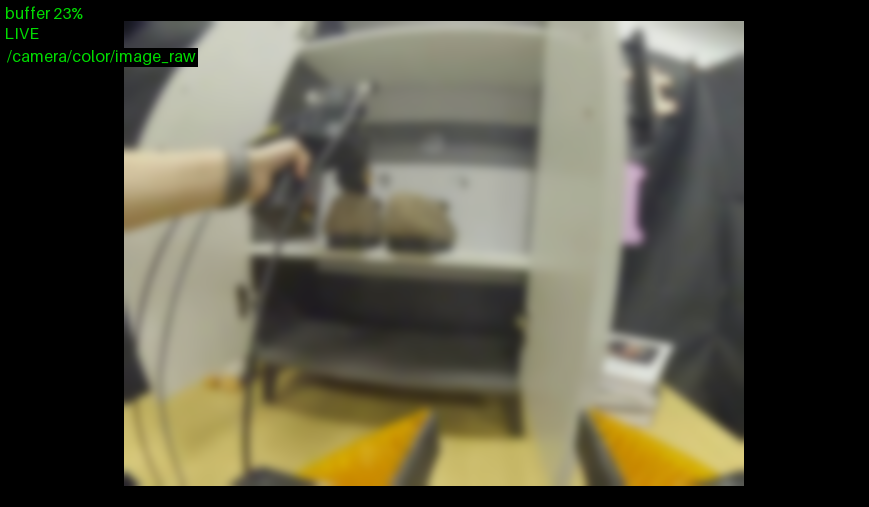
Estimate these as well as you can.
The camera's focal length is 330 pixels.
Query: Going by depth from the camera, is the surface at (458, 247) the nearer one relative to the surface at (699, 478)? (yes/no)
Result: No
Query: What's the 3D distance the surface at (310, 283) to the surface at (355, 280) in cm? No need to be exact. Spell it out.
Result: Eleven centimetres
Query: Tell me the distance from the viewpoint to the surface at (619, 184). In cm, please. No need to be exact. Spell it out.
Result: Seventeen centimetres
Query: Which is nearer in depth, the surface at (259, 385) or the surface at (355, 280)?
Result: The surface at (259, 385)
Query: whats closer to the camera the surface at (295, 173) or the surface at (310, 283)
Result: The surface at (295, 173)
